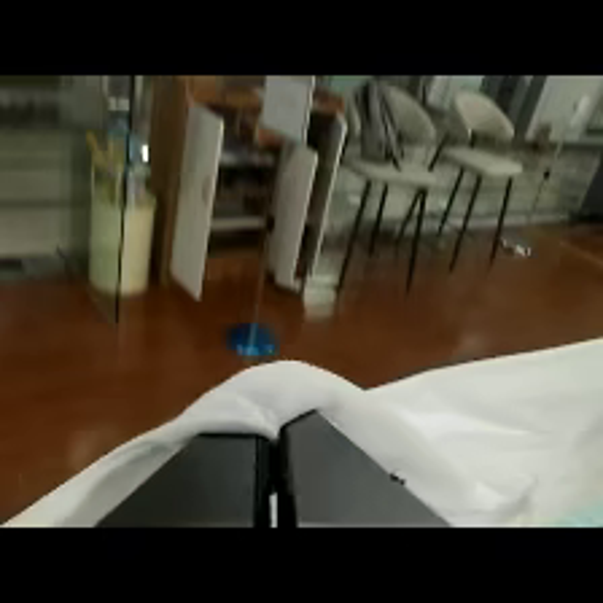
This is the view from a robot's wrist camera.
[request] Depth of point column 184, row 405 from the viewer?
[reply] 1.91 m
